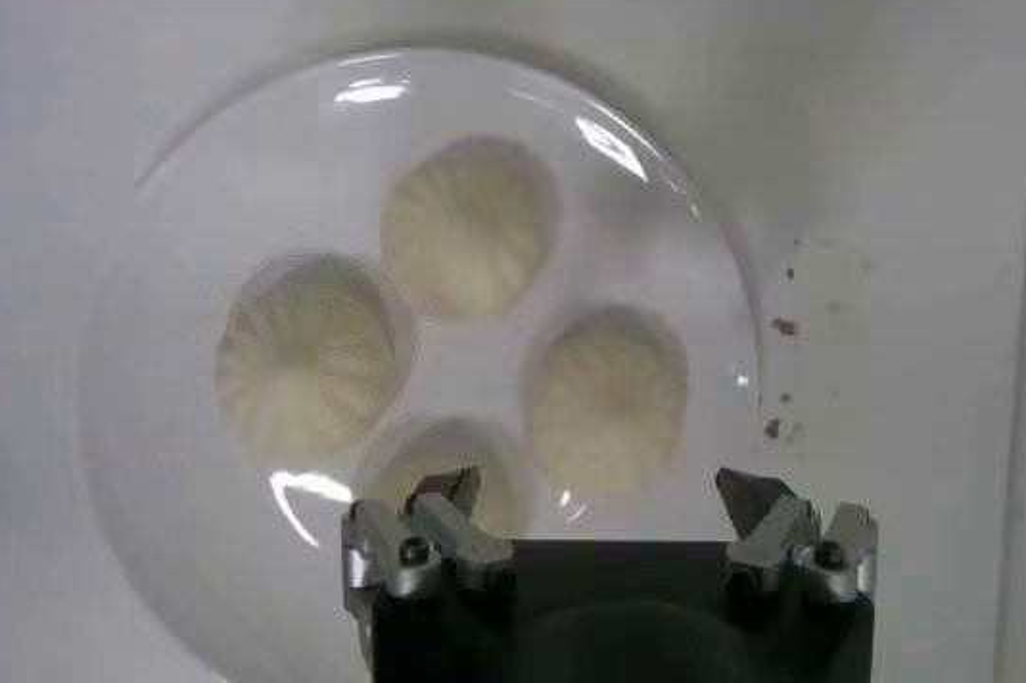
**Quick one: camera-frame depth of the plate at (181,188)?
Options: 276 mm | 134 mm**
276 mm

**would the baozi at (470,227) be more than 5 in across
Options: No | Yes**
No

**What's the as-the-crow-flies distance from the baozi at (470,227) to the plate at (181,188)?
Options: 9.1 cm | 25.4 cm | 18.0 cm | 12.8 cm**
12.8 cm

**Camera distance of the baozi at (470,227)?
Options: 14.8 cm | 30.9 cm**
30.9 cm

